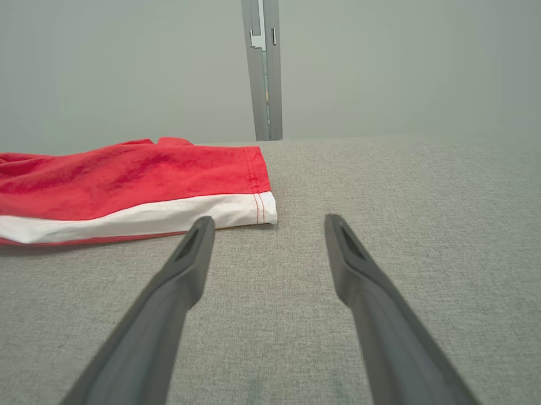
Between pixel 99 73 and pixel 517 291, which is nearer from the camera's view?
pixel 517 291

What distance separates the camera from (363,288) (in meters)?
0.078

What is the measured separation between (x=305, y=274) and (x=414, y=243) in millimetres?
98

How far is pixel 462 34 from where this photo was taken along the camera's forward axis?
600 mm

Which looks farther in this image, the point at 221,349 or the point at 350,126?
the point at 350,126

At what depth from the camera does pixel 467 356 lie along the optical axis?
168mm

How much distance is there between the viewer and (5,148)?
785mm

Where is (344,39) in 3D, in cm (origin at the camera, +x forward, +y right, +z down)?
(61.4, 16.2, -36.1)

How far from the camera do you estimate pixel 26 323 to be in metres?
0.195

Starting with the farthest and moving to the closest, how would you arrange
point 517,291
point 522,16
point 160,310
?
point 522,16 → point 517,291 → point 160,310

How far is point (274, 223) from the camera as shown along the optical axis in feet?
0.830

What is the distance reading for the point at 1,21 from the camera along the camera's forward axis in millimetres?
596

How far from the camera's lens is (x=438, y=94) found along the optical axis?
67.1 centimetres

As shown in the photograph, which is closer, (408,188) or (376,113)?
(408,188)

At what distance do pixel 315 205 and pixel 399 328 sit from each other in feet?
0.715

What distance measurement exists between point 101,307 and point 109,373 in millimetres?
184

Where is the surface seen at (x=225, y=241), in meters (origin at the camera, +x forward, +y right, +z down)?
(0.248, -0.040, 0.035)

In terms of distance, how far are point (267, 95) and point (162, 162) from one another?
0.490 m

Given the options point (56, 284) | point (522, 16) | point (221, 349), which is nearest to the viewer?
point (221, 349)

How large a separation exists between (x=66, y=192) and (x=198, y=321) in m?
0.190

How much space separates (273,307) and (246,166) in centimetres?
13.9

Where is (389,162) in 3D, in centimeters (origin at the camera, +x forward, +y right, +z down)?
(35.4, 14.9, -5.0)

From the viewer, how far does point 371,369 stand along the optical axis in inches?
2.66
